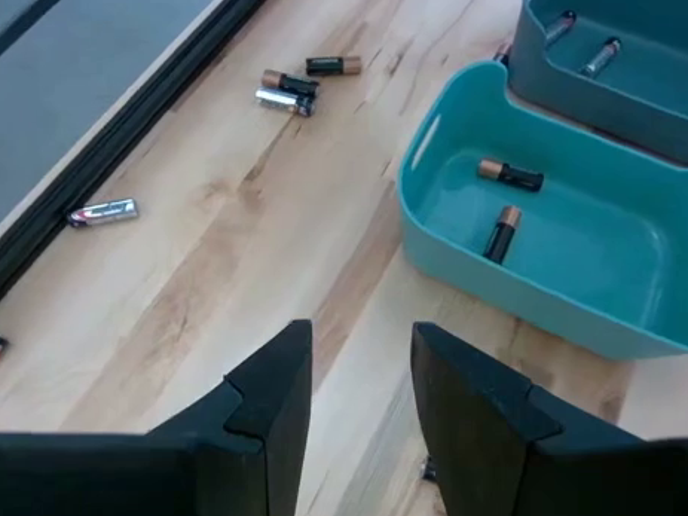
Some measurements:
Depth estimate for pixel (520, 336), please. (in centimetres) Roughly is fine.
33
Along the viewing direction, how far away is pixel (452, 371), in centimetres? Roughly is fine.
8
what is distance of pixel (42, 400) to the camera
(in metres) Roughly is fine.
0.30
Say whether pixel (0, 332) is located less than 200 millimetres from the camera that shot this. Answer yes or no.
No.
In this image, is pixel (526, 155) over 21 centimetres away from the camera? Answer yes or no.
Yes.
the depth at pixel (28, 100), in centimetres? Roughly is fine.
142
